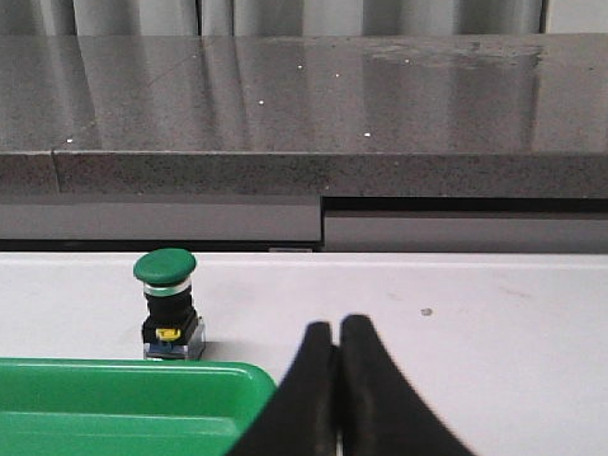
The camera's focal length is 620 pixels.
Measured at the fingertips, my distance to the green button is 29.4 centimeters.
With respect to the fingers, the green tray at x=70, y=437 is located on the left.
Counting only the direction the gripper points, the green tray is ahead of the jaw tips by 19.0 centimeters.
